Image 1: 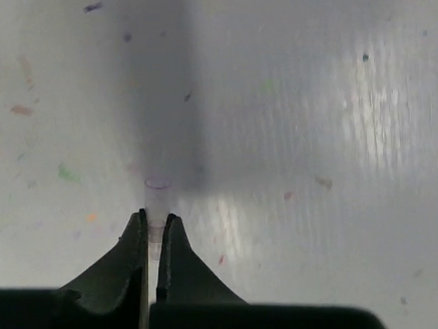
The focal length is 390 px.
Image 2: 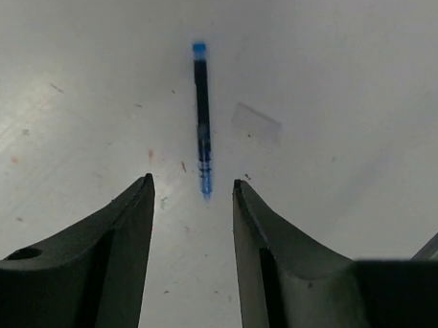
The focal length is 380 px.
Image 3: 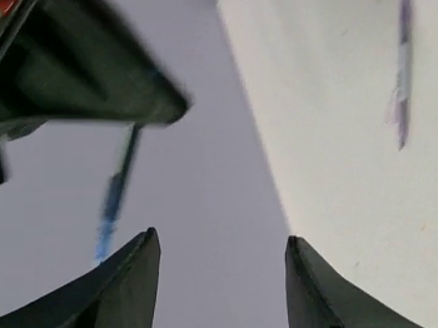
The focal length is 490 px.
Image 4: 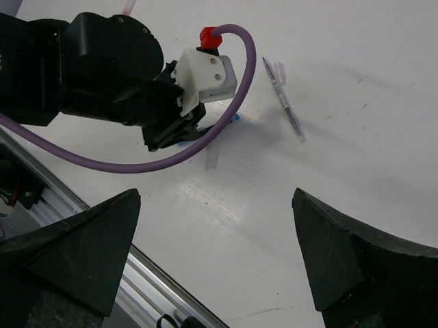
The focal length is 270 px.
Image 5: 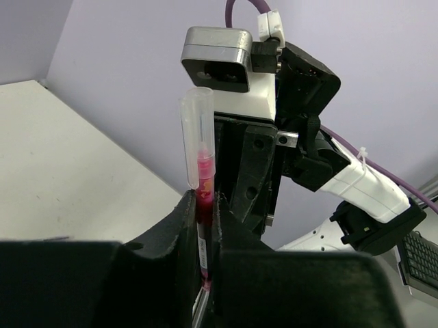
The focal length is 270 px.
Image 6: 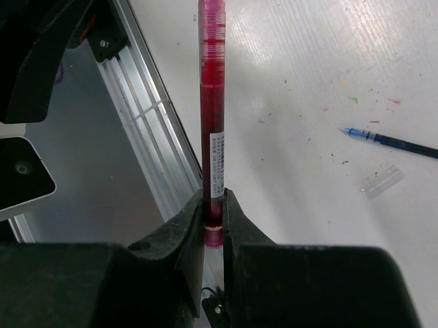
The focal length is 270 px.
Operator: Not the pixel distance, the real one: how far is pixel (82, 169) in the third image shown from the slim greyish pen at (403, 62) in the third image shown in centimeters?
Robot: 47.1
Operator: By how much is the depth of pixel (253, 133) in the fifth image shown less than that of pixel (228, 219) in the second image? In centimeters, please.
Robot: 13.0
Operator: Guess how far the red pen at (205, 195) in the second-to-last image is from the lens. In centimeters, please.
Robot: 13.1
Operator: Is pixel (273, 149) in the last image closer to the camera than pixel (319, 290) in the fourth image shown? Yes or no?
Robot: No
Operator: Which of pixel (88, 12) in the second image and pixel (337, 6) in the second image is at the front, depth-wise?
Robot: pixel (88, 12) in the second image
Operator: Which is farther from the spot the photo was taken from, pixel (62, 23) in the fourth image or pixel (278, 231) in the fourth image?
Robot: pixel (278, 231) in the fourth image
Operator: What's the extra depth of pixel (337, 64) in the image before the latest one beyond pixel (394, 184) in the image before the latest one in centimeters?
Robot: 22.5
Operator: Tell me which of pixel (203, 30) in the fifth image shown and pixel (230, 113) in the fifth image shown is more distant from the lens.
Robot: pixel (230, 113) in the fifth image shown
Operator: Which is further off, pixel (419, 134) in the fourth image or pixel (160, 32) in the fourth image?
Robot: pixel (160, 32) in the fourth image
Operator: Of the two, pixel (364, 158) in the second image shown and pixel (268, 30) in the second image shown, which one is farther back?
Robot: pixel (364, 158) in the second image shown
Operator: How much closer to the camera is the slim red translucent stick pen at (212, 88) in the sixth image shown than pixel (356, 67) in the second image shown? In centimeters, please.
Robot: 20.2
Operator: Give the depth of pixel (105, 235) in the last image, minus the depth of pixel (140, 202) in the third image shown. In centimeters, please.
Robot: -20.4
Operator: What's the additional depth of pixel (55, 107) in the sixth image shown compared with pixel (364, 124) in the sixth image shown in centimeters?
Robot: 22.3
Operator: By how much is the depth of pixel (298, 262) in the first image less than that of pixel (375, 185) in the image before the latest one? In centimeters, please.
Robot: 19.8
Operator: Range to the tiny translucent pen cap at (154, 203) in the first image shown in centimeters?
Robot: 16.3
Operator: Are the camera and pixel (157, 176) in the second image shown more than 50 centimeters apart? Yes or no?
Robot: No
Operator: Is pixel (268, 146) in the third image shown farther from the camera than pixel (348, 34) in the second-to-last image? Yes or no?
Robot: Yes
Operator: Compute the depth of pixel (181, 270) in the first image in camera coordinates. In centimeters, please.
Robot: 9.0
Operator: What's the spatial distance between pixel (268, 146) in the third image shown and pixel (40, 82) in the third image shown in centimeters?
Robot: 54.8
